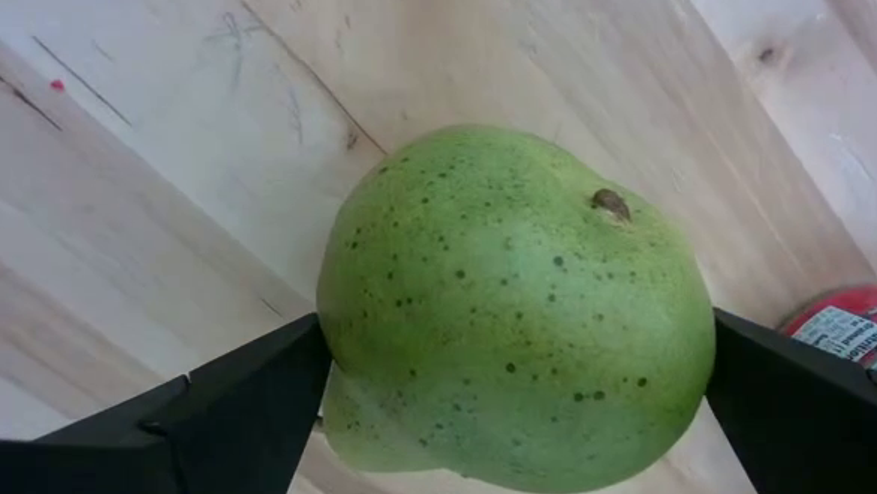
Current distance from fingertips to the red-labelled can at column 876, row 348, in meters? Approximately 0.104m.
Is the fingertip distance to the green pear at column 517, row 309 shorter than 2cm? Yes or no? No.
